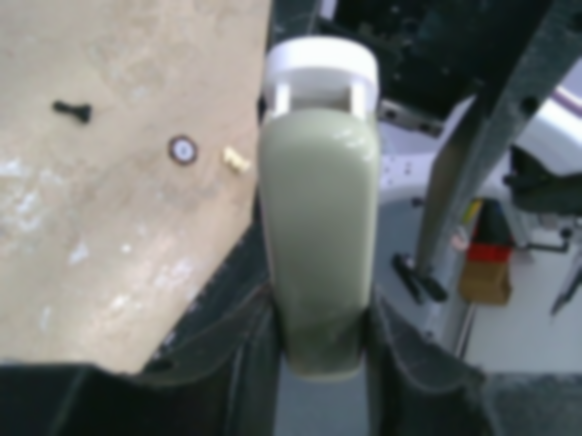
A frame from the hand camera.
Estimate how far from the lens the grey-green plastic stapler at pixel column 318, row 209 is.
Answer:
8.8 cm
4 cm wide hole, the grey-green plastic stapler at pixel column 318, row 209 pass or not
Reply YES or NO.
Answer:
YES
